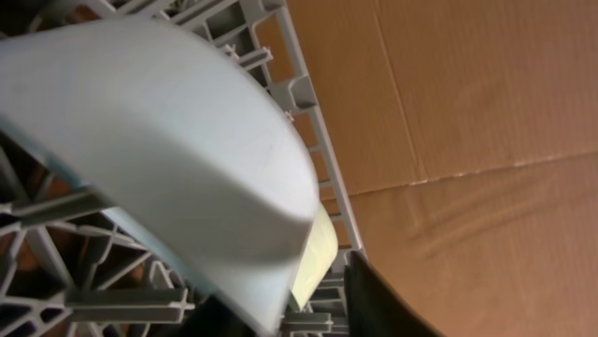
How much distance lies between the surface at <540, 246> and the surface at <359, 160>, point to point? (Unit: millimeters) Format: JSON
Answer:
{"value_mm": 230}
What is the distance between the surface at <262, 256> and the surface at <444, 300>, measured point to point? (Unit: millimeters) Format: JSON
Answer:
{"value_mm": 404}
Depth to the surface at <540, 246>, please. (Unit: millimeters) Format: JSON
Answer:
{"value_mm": 349}
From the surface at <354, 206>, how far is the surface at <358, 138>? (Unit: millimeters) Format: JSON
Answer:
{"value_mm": 96}
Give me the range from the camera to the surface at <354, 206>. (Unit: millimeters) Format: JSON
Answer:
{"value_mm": 417}
